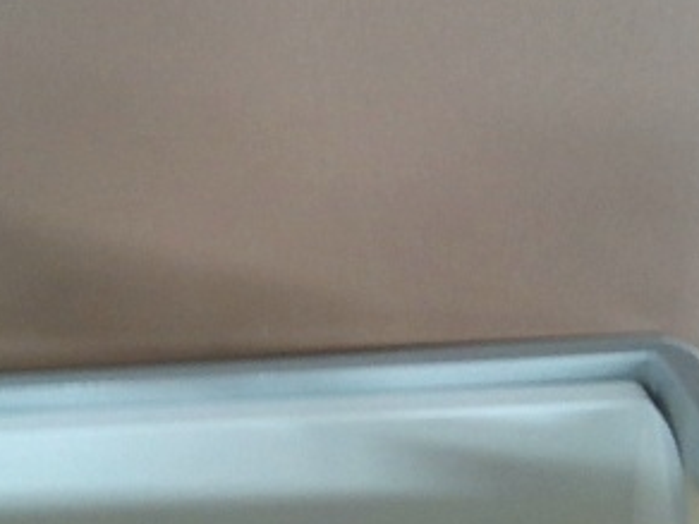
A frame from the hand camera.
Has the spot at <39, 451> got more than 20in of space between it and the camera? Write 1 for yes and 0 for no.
0
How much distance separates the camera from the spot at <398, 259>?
10.4in
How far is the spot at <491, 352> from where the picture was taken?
10.6in
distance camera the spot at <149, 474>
10.7in
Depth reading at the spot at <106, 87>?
9.6in
